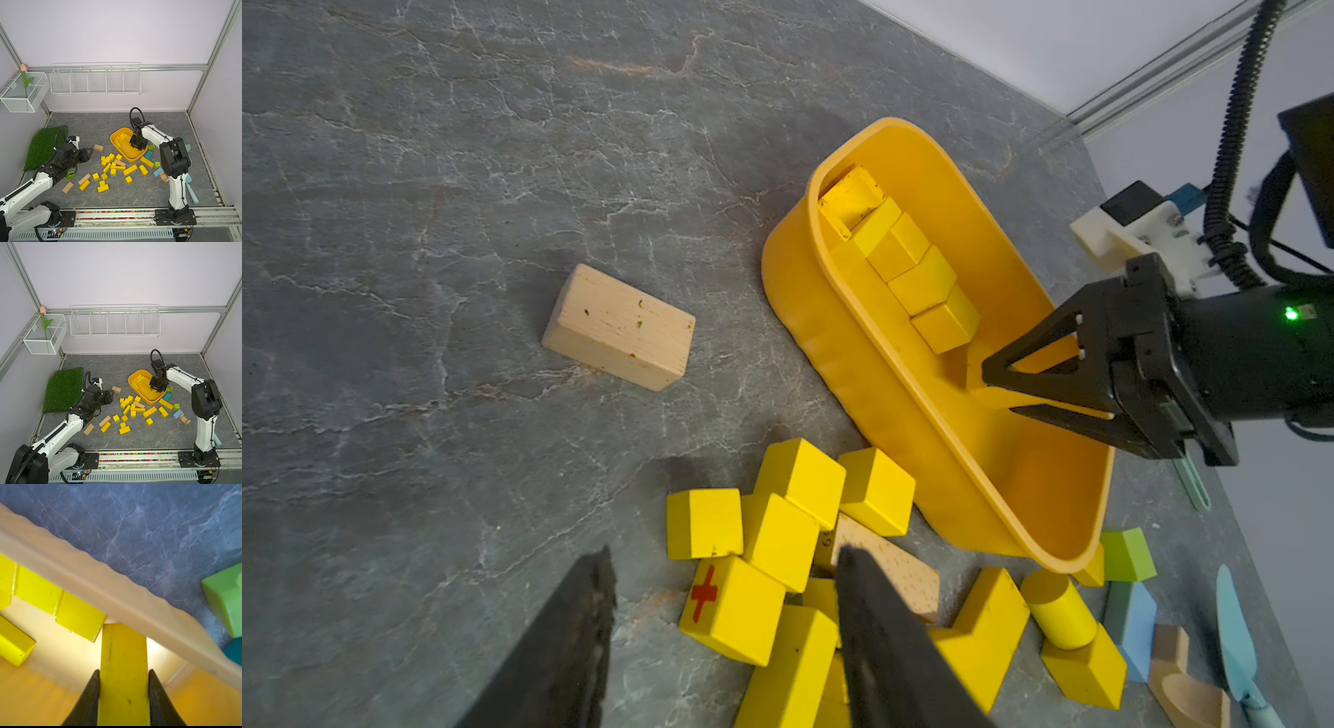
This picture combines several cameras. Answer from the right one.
Q1. Tool tip moves 6 cm along its heading. Still short of the plain tan wooden block at pixel (x=619, y=326) afterwards?
A1. yep

Q2. Based on this wrist cam shot, is the plain tan wooden block at pixel (x=619, y=326) left of where the TCP is now?
A2. yep

